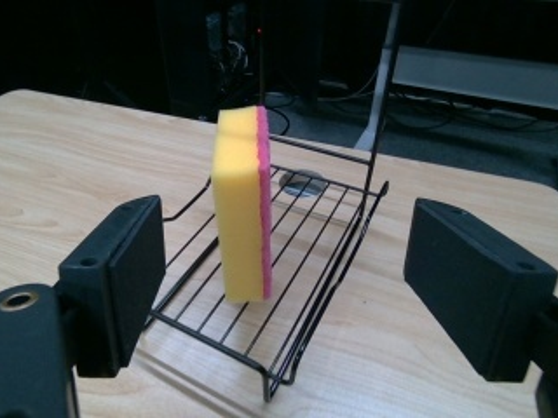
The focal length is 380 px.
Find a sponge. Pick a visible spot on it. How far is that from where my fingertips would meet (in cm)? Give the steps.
Where the fingertips would meet: pixel (283, 230), depth ≈ 11.2 cm
Sponge: pixel (239, 173), depth ≈ 19.0 cm
Ahead = object depth − fingertip depth = 19.0 − 11.2 = 7.8 cm
Right of the fingertips ≈ -1.6 cm
Down from the fingertips ≈ -2.4 cm
Straight-line distance = √(ahead² + right² + down²) = √(7.8² + (-1.6)² + (-2.4)²) = 8.3 cm
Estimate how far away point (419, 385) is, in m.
0.242
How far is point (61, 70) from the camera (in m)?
1.412
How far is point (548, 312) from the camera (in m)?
0.067
